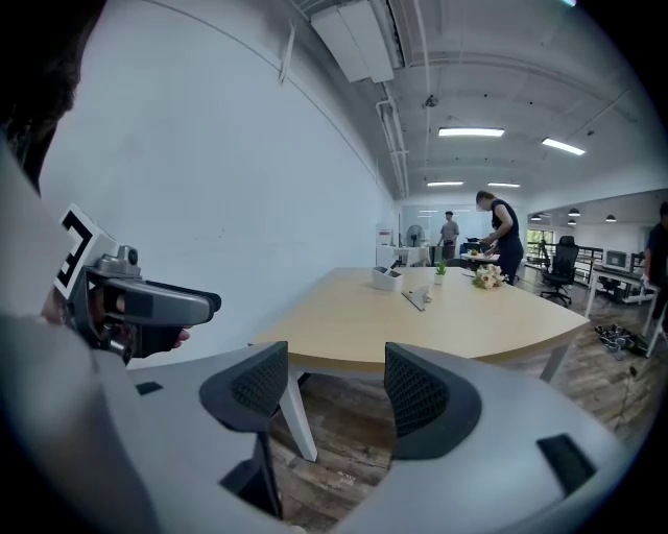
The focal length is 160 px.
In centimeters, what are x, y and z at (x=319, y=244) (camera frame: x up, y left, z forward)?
(16.8, 9.5, 117.2)

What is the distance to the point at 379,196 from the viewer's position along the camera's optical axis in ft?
10.361

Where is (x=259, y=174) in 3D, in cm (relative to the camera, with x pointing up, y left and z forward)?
(44.8, 35.5, 66.2)

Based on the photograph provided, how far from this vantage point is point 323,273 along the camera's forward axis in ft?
4.022

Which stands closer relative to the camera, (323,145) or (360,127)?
(323,145)

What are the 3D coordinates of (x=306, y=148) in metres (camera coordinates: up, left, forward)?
(0.845, 0.187, 0.964)

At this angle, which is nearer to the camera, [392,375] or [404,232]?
[392,375]

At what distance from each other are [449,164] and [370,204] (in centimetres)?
434.3

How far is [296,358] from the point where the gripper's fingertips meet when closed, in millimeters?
239

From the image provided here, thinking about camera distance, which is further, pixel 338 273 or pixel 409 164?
pixel 409 164

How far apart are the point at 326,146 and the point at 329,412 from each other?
199.9cm

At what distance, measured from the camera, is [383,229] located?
2.840 meters

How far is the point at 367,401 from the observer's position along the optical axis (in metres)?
0.825

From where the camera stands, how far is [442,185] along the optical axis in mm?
4337

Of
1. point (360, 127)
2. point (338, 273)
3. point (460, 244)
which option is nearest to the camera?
point (338, 273)

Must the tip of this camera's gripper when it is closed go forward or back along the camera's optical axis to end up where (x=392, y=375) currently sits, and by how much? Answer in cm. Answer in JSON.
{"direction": "back", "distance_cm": 2.1}

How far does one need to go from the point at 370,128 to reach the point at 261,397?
4.105 meters

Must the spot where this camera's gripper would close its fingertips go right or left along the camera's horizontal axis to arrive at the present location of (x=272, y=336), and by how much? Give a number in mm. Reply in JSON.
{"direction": "left", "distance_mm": 138}

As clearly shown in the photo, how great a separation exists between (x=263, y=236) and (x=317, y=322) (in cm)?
51.5

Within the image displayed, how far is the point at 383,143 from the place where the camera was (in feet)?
10.326

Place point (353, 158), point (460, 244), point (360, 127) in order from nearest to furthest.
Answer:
point (353, 158), point (360, 127), point (460, 244)

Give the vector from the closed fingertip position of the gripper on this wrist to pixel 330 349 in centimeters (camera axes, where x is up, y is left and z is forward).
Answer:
(-11.8, -0.2, 19.6)

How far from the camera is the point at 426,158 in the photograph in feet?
12.822

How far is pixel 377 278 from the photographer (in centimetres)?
68.3

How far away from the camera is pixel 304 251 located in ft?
3.313

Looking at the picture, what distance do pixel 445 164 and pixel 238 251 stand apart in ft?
20.939

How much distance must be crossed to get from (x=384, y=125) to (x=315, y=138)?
5.901 feet
